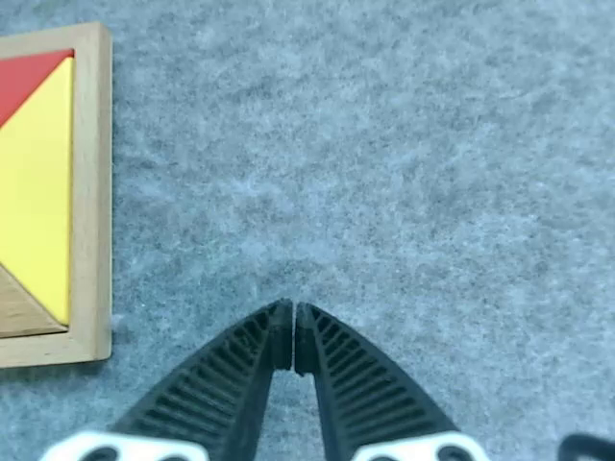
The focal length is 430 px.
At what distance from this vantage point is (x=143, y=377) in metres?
0.14

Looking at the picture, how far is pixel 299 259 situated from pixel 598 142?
103mm

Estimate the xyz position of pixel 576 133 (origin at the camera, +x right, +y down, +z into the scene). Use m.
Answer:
(0.083, -0.031, 0.140)

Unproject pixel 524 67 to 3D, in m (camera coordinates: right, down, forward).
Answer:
(0.069, -0.055, 0.146)

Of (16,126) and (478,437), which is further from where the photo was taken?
(16,126)

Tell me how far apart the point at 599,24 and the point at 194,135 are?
144 mm

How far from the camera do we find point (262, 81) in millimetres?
155

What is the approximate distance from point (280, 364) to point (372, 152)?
75 millimetres

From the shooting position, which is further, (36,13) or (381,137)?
(36,13)

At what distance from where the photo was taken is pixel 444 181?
0.466 feet

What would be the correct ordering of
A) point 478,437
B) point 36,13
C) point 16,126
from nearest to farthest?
point 478,437
point 16,126
point 36,13

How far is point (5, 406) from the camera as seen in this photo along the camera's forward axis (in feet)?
0.46

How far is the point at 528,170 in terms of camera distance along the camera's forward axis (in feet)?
0.46

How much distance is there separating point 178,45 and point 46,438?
0.464ft

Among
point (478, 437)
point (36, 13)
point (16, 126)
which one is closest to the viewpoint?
point (478, 437)

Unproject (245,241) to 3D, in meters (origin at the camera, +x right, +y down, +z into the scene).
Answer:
(-0.025, 0.004, 0.144)

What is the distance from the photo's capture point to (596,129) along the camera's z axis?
0.459 ft

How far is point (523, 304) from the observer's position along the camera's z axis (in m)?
0.13

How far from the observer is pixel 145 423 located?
0.08 metres

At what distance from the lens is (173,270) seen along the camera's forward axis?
0.474ft

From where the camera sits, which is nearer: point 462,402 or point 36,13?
point 462,402

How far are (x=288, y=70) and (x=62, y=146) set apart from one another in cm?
8.1

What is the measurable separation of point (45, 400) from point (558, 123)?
189 millimetres
